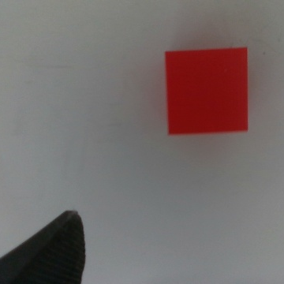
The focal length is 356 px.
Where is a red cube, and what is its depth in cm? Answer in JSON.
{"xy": [207, 91], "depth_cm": 20.9}
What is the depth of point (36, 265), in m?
0.084
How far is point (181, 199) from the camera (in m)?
0.272
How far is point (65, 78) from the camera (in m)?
0.255
